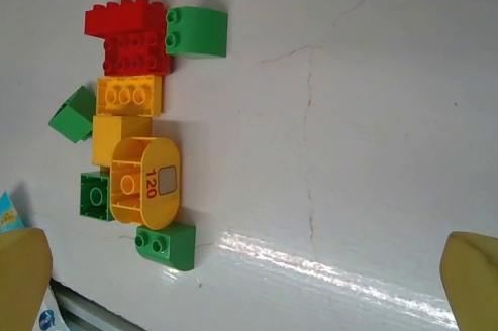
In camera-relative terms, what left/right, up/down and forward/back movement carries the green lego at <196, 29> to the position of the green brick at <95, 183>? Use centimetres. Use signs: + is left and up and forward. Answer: 7.7, -10.7, 2.6
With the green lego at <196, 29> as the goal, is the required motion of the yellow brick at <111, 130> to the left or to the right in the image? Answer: right
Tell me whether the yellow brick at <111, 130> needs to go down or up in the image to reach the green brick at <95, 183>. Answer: down
